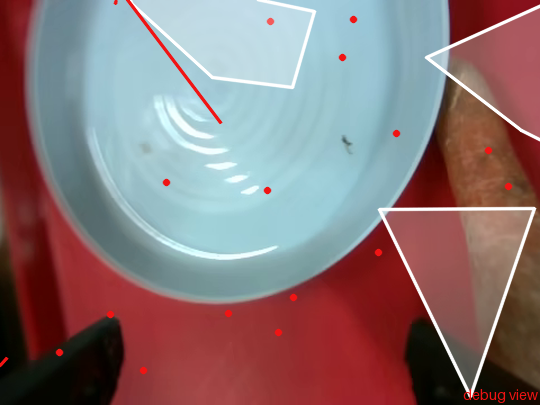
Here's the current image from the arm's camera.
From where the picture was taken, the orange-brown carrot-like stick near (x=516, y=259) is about 106 millimetres away.
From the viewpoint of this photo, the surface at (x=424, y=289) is 137 millimetres away.
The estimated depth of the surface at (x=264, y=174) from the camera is 154 millimetres.
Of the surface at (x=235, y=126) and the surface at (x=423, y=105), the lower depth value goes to the surface at (x=423, y=105).
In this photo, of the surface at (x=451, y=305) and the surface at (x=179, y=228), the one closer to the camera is the surface at (x=451, y=305).
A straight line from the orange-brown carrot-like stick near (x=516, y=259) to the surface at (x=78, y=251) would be 205 millimetres long.
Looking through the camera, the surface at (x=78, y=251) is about 204 millimetres away.
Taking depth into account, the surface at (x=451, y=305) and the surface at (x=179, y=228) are 119 millimetres apart.
